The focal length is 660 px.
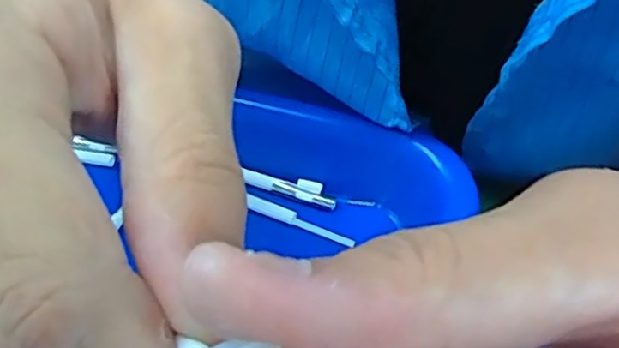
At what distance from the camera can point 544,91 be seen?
0.215 m

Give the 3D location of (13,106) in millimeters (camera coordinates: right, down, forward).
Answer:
(-43, -10, 92)

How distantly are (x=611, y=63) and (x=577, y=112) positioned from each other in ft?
0.059

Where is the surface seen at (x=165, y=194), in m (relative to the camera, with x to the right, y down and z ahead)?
(-0.022, 0.003, 0.099)

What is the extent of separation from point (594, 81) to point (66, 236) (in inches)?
6.45

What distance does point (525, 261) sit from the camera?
91mm

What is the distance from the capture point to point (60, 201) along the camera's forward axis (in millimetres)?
88

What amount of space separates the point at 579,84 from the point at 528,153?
1.21 inches

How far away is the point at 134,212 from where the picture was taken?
0.325ft

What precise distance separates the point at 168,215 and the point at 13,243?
23mm

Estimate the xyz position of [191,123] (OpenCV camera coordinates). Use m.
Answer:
(-0.020, -0.008, 0.108)

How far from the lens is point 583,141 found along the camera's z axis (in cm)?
21.2

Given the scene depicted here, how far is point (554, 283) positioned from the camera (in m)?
0.091

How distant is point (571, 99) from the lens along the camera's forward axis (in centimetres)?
20.9

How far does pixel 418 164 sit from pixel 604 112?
0.054 m

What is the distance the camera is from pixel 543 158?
22.6cm

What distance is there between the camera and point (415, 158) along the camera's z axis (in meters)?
0.225
